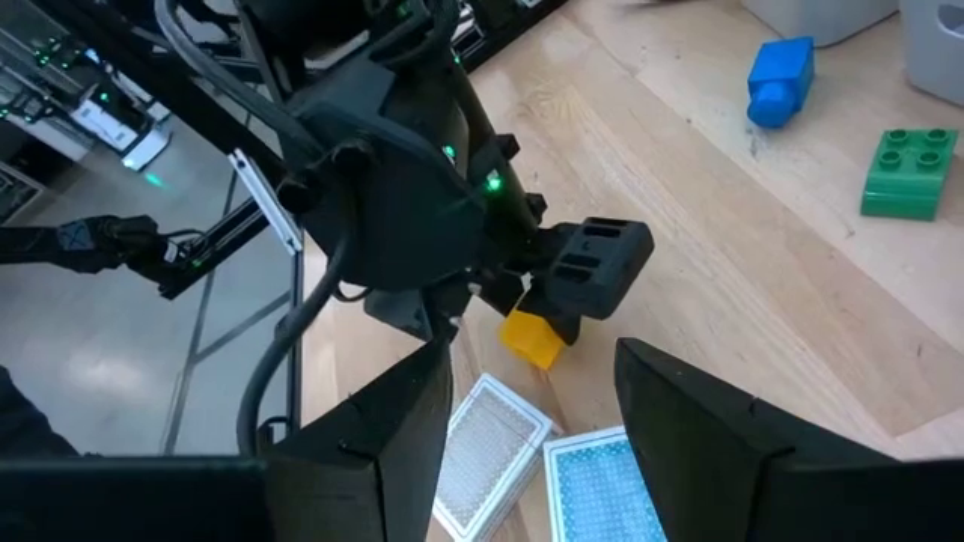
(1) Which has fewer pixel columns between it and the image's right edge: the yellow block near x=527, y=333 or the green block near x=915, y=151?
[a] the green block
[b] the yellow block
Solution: a
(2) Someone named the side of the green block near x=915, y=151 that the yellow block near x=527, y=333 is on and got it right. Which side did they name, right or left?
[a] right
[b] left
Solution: b
